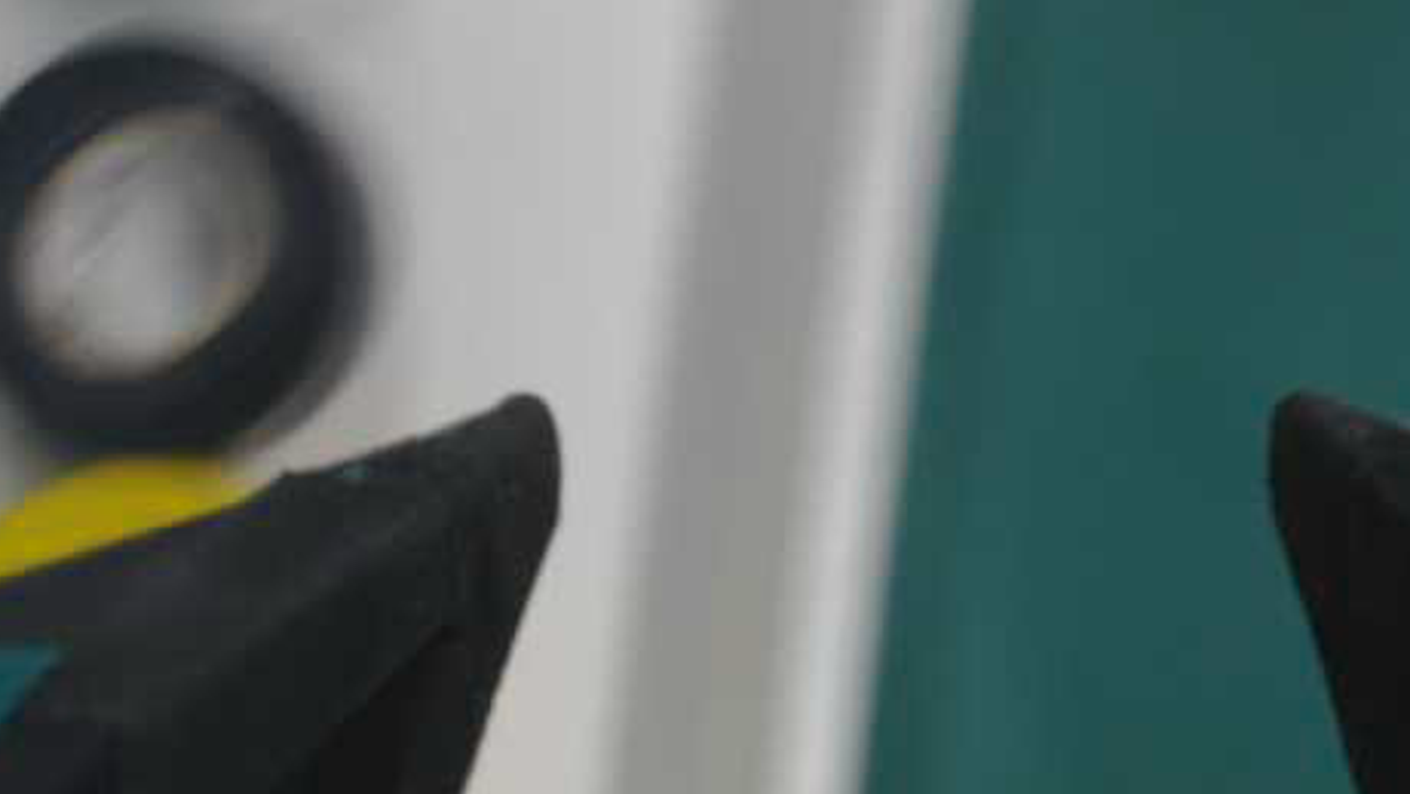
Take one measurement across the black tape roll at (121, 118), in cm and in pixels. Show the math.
Real size: about 6.8 cm
Opposite edges: (24, 83), (276, 407)
Size in pixels = sqrt((276 - 24)^2 + (407 - 83)^2) = 410 px
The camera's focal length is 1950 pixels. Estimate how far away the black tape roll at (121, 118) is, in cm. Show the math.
Depth = focal length * real size / size in pixels = 1950 * 6.8 / 410 = 32.3 cm
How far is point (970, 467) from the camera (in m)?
0.324
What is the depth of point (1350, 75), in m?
0.327
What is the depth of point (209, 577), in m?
0.113
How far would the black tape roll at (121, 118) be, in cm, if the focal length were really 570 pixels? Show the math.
Depth = focal length * real size / size in pixels = 570 * 6.8 / 410 = 9.5 cm
